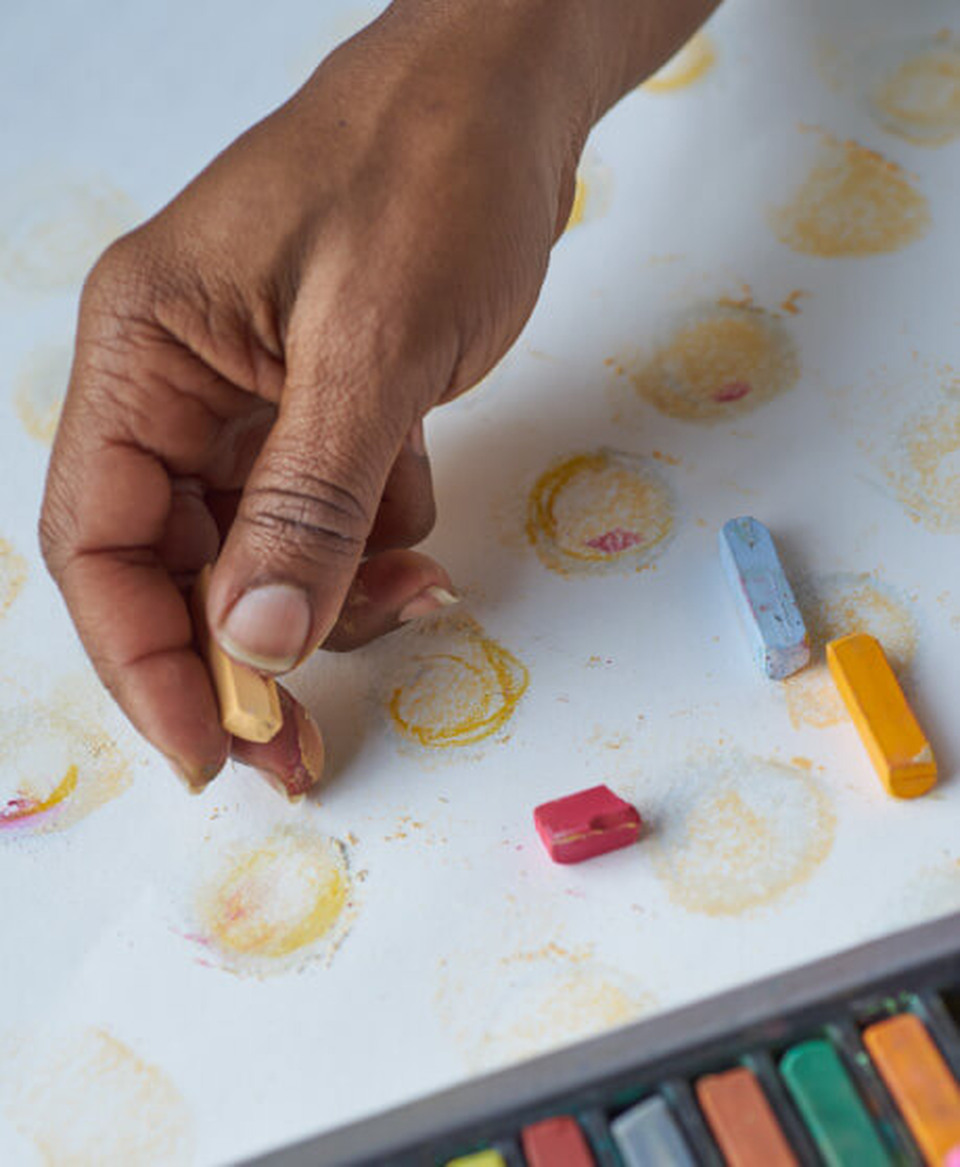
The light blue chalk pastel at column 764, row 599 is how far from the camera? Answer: 376 millimetres
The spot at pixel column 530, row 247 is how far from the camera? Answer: 375 millimetres
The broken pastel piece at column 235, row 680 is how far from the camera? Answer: 361 millimetres
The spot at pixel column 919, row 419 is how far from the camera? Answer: 401 millimetres
